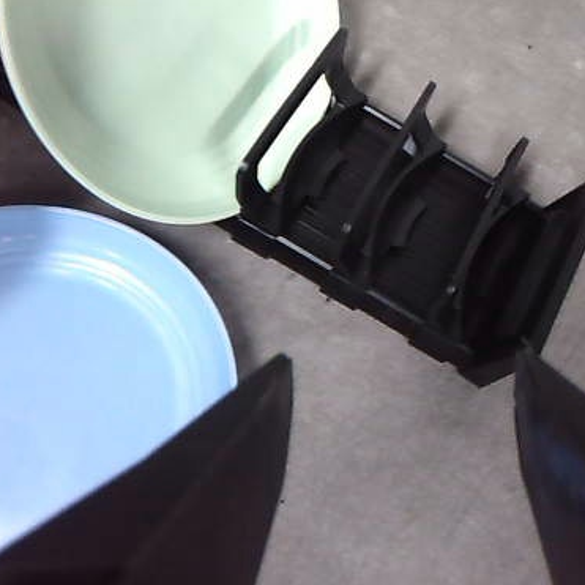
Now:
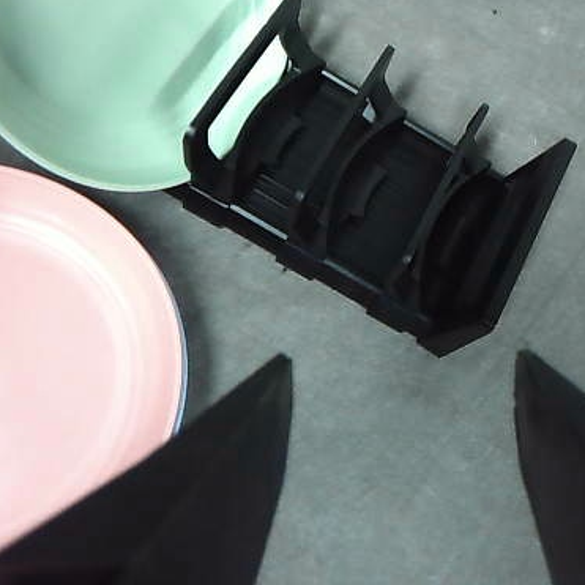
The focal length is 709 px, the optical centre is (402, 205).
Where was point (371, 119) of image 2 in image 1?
[412, 152]
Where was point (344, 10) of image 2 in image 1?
[384, 47]
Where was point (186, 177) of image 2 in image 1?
[236, 210]
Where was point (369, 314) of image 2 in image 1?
[411, 344]
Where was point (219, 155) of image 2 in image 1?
[267, 188]
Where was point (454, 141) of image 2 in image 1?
[493, 173]
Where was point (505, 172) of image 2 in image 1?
[543, 203]
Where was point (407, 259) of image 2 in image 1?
[451, 289]
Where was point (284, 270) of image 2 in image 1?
[327, 300]
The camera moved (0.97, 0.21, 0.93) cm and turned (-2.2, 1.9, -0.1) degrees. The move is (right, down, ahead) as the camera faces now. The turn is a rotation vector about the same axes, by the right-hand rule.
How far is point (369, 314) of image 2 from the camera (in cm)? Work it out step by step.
Same point in image 1: (411, 344)
Lens distortion: small
Without the rotation = (411, 344) rotated by (2.2, -1.9, 0.1) degrees = (387, 316)
Parallax in x = 387 − 369 = 18 px
Pixels from centre = 387 − 402 = -15 px
Depth = (focal length × move right − pixels from centre × move ahead) / parallax = (709 × 0.97 − (-15) × 0.93) / 18 = (687.73 − (-13.95)) / 18 = 701.68 / 18 = 39.0 cm
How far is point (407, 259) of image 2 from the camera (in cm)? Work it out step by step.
Same point in image 1: (451, 289)
Lens distortion: small
Without the rotation = (451, 289) rotated by (2.2, -1.9, 0.1) degrees = (427, 261)
Parallax in x = 427 − 407 = 20 px
Pixels from centre = 427 − 402 = 25 px
Depth = (focal length × move right − pixels from centre × move ahead) / parallax = (709 × 0.97 − 25 × 0.93) / 20 = (687.73 − 23.25) / 20 = 664.48 / 20 = 33.2 cm
